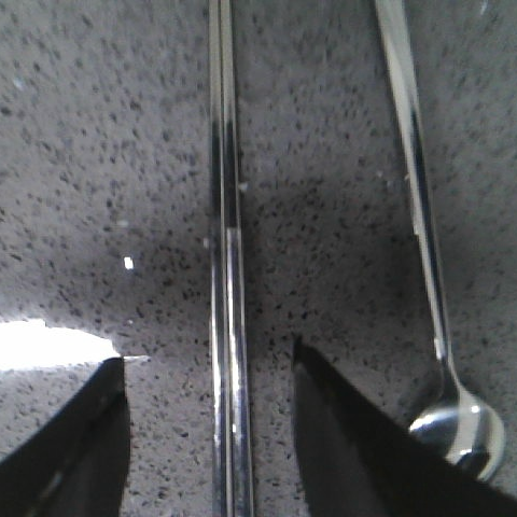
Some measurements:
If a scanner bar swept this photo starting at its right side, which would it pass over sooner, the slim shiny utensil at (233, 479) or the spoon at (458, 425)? The spoon.
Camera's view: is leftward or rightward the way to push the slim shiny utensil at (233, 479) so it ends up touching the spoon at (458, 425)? Rightward.
